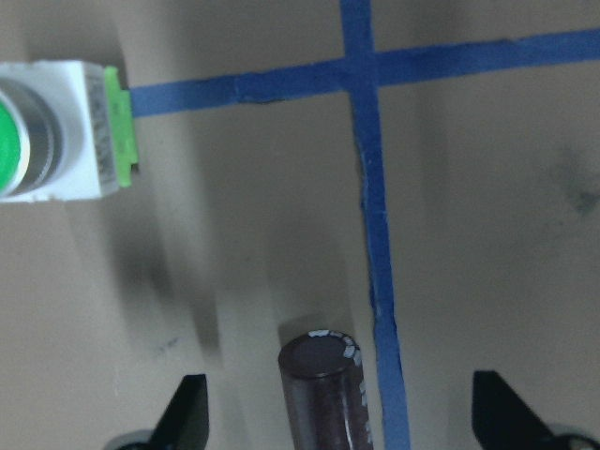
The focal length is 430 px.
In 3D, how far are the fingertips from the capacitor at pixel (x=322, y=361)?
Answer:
0.6 inches
